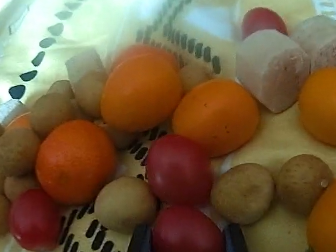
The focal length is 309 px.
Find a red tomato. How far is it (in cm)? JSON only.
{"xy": [187, 237], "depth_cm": 10.5}
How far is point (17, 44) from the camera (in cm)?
25.3
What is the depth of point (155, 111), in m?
0.14
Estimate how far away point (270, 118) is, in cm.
13.8
